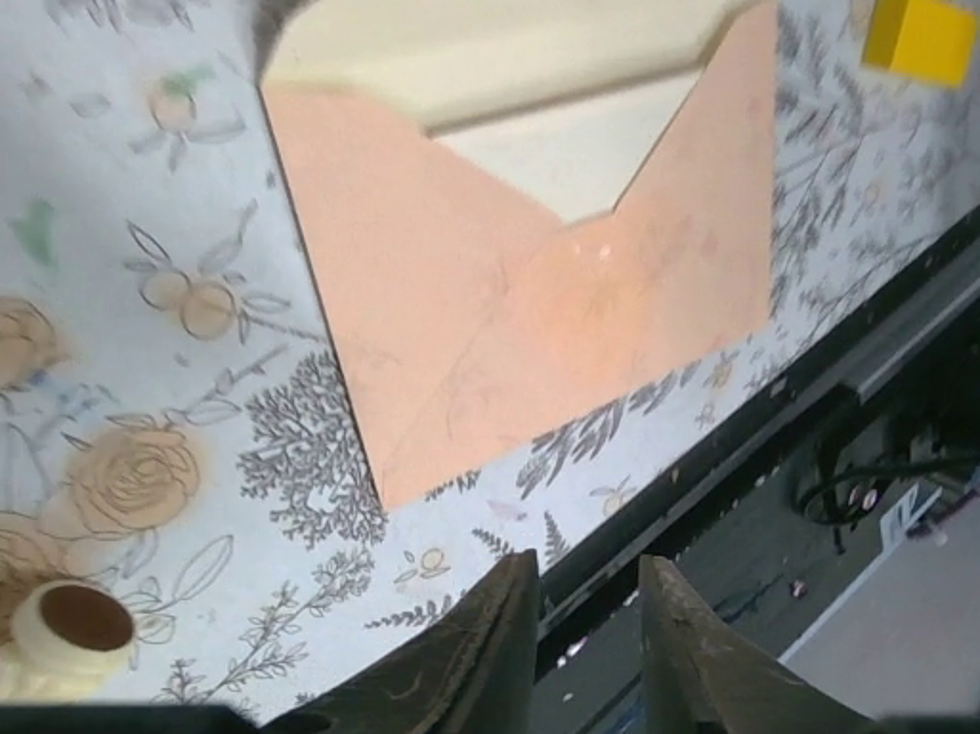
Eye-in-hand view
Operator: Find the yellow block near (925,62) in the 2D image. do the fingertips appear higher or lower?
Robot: Lower
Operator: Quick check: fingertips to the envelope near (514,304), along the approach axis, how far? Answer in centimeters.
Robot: 10.3 cm
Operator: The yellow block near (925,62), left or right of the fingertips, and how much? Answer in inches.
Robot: Right by 4.7 in
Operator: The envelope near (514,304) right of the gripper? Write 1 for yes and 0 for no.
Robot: 0
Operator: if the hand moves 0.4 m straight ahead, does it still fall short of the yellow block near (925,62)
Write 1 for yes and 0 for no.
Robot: 0
